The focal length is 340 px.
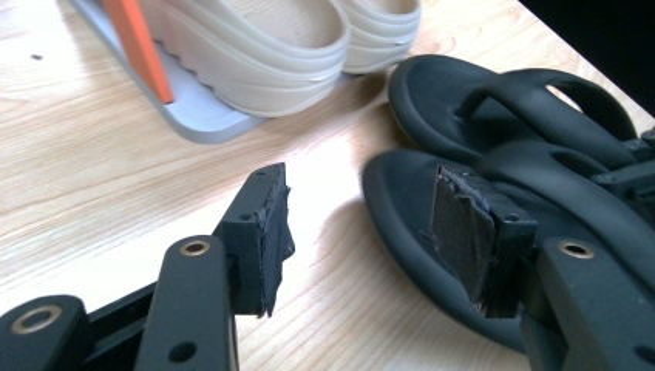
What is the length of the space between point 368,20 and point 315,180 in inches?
4.40

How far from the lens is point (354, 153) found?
0.783ft

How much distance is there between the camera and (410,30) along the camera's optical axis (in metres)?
0.241

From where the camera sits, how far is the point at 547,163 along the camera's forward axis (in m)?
0.170

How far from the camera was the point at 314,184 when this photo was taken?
0.705ft

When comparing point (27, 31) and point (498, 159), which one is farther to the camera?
point (27, 31)

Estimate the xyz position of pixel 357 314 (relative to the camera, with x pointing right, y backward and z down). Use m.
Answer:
(0.016, -0.182, 0.070)

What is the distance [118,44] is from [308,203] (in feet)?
0.502

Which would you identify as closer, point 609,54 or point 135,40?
point 135,40

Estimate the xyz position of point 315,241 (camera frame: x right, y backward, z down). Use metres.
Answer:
(-0.007, -0.196, 0.033)

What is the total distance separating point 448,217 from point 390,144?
16.5 centimetres

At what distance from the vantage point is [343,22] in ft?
0.667

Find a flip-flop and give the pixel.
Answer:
(402, 192)

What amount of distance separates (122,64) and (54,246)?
119mm

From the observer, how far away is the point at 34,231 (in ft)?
0.501

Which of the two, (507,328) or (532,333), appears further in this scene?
(507,328)

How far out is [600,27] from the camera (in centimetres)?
52.1

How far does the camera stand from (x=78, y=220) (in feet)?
0.528
